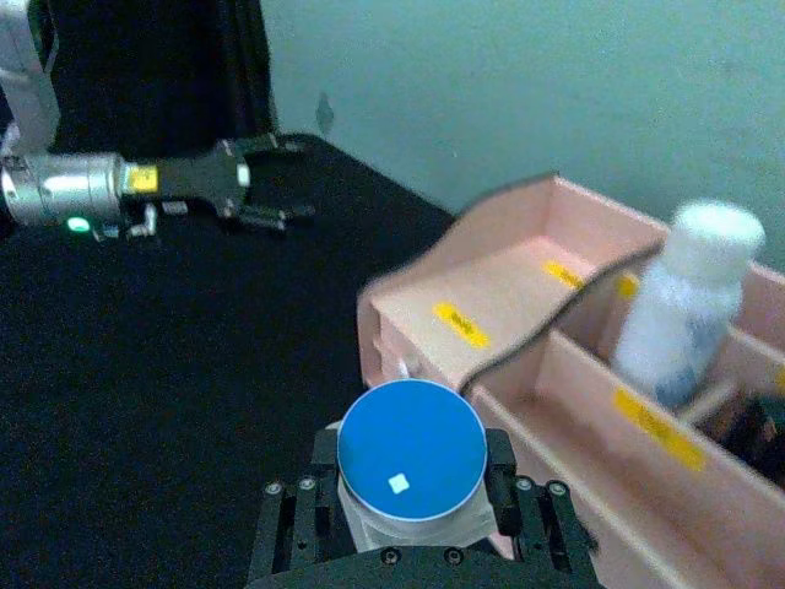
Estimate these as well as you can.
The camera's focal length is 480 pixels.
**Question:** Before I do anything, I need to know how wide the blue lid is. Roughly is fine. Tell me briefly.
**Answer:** Roughly 0.05 metres.

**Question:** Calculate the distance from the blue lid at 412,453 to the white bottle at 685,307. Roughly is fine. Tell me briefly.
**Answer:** roughly 0.16 metres

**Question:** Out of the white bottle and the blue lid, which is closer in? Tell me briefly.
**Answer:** Closer: the blue lid

